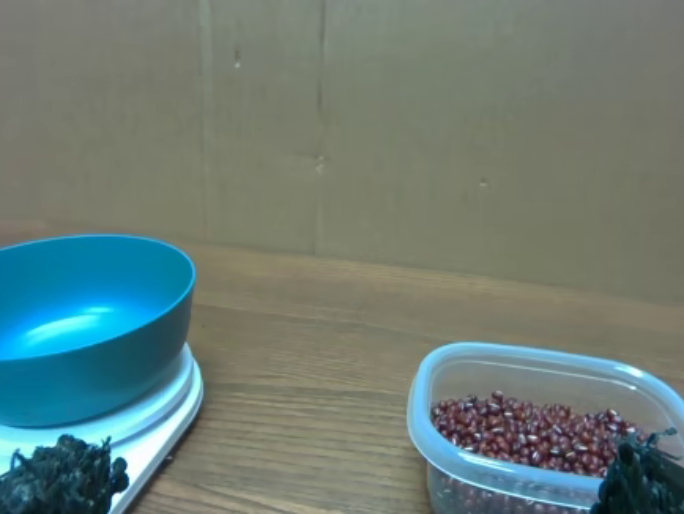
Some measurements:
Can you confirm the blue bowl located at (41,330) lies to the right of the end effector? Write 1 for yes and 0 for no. 0
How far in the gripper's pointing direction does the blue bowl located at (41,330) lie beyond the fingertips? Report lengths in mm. 253
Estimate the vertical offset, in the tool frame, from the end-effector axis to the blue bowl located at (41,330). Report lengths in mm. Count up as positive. -118
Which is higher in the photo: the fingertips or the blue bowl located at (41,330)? the blue bowl located at (41,330)
